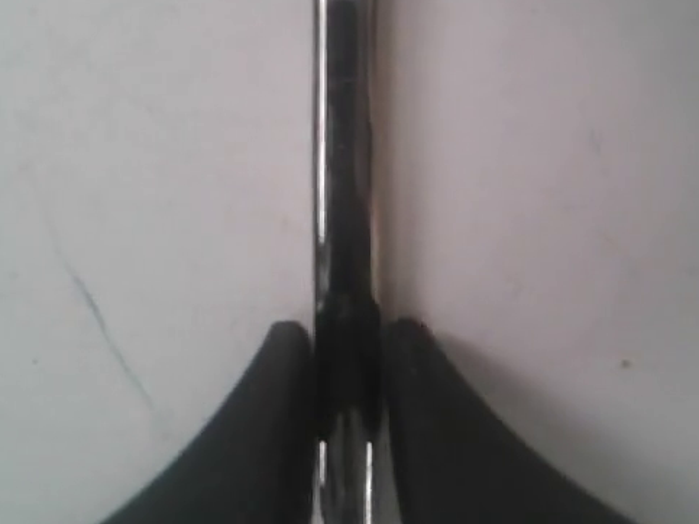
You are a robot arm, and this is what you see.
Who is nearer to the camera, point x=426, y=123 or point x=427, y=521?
Point x=427, y=521 is nearer.
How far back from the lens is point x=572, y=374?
12.6 centimeters, roughly.
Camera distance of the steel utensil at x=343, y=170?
Its depth is about 11.5 centimeters.
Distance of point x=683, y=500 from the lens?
Its depth is about 13.2 centimeters.
